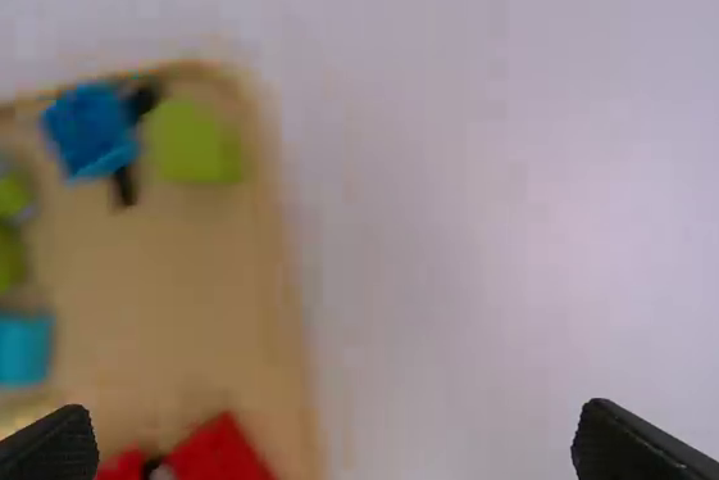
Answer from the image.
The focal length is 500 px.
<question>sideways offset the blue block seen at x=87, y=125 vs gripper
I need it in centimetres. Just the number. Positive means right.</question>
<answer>-10.4</answer>
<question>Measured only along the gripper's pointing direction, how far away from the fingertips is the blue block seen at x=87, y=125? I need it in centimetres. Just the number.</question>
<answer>14.1</answer>
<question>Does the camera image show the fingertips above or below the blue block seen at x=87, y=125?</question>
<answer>below</answer>
